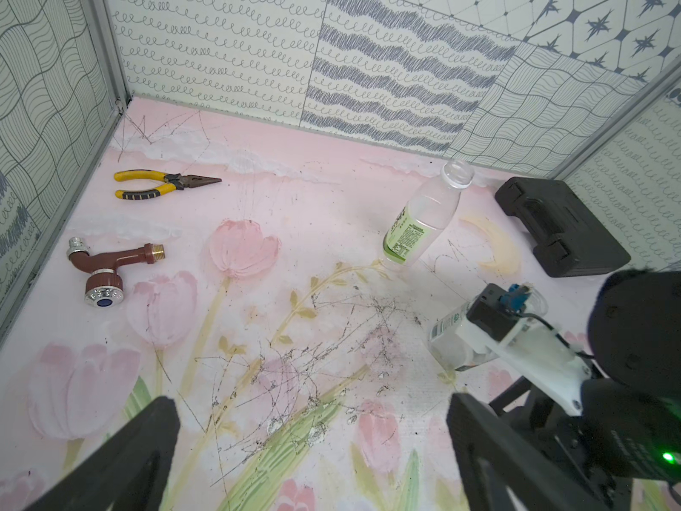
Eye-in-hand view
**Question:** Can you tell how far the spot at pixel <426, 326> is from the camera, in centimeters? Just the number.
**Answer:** 48.4

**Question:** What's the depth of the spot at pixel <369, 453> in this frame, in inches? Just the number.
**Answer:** 14.0

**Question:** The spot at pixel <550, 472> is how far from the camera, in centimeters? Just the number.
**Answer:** 6.8

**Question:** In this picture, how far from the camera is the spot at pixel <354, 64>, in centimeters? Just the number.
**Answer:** 60.9

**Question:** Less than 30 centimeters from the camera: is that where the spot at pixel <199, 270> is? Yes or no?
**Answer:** No

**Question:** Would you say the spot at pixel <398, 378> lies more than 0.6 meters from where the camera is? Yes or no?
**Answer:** No

